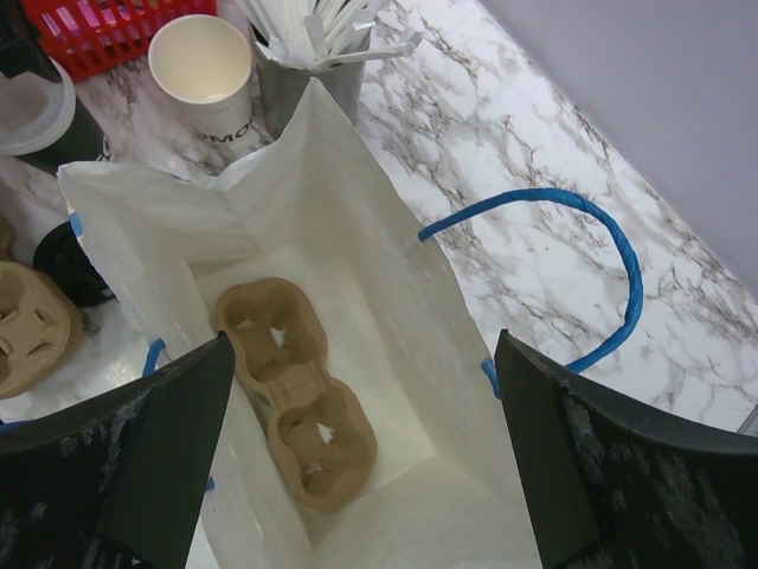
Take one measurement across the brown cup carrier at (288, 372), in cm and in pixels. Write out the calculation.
Physical size ≈ 22.1 cm
Endpoints: (245, 283), (350, 499)
Apparent size = √((350 - 245)² + (499 - 283)²) = 240 px
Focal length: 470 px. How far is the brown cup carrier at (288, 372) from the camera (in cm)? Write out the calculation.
Distance = focal length × physical size / apparent size = 470 × 22.1 / 240 = 43.3 cm
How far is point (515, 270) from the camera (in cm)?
53.9
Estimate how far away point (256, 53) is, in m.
0.393
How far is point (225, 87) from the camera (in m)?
0.423
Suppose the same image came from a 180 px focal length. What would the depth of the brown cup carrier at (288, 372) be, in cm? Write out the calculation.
Distance = focal length × physical size / apparent size = 180 × 22.1 / 240 = 16.6 cm
